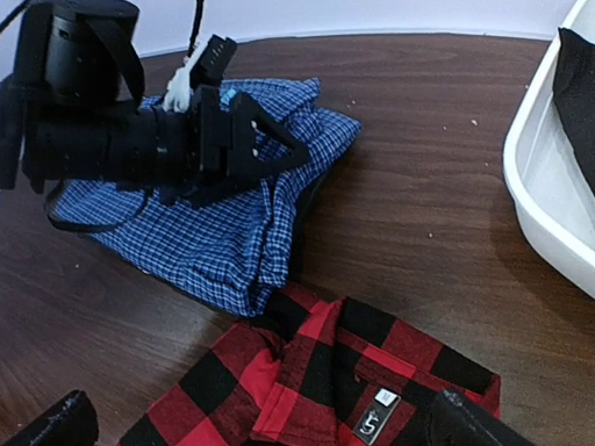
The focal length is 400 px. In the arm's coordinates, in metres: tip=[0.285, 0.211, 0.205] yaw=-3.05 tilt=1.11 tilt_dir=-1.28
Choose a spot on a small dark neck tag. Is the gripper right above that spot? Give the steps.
Small dark neck tag: at (374, 416)
Going straight down, the gripper lands at: (362, 444)
Offset right in the picture ≈ 0.010 m
Offset up in the picture ≈ 0.017 m
Picture right, in the arm's axes = (cos(yaw), sin(yaw)) = (cos(-3.05), sin(-3.05)) = (-0.996, -0.091)
Picture up, in the arm's axes = (-sin(yaw), cos(yaw)) = (0.091, -0.996)
Move = offset right × picture right + offset up × picture up = 0.010 × (-0.996, -0.091) + 0.017 × (0.091, -0.996) = (-0.008, -0.018) m
Goal = tip + move = (0.285, 0.211) + (-0.008, -0.018) = (0.277, 0.193) m
Length of the move = √((-0.008)² + (-0.018)²) = 0.01970 m
Lined up (within 0.02 m)? 0.01970 < 0.02, so yes
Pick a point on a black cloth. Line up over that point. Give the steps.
Black cloth: at (592, 108)
Going straight down, the gripper lands at: (362, 444)
Offset right in the picture ≈ 0.254 m
Offset up in the picture ≈ 0.206 m
Picture right, in the arm's axes = (cos(yaw), sin(yaw)) = (cos(-3.05), sin(-3.05)) = (-0.996, -0.091)
Picture up, in the arm's axes = (-sin(yaw), cos(yaw)) = (0.091, -0.996)
Move = offset right × picture right + offset up × picture up = 0.254 × (-0.996, -0.091) + 0.206 × (0.091, -0.996) = (-0.234, -0.228) m
Goal = tip + move = (0.285, 0.211) + (-0.234, -0.228) = (0.051, -0.017) m
Length of the move = √((-0.234)² + (-0.228)²) = 0.327 m
Lined up before moving (within 0.02 m)? 0.327 ≥ 0.02, so no
